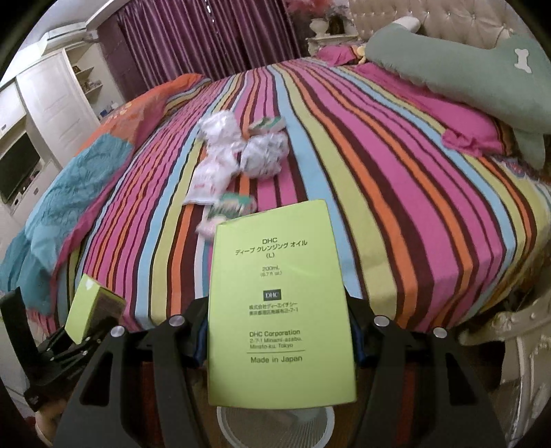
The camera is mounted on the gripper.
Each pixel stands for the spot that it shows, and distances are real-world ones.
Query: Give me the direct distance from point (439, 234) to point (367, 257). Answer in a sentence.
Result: Point (439, 234) and point (367, 257) sit about 97 mm from each other.
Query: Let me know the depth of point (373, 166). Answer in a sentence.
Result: Point (373, 166) appears at a camera distance of 282 mm.
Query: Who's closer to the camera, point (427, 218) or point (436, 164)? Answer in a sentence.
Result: When point (427, 218) and point (436, 164) are compared by distance to the camera, the closer is point (427, 218).
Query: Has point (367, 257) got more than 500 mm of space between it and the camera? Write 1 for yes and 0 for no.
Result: 0
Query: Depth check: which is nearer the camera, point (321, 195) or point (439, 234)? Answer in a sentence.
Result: Of point (321, 195) and point (439, 234), the one in front from the camera's view is point (439, 234).
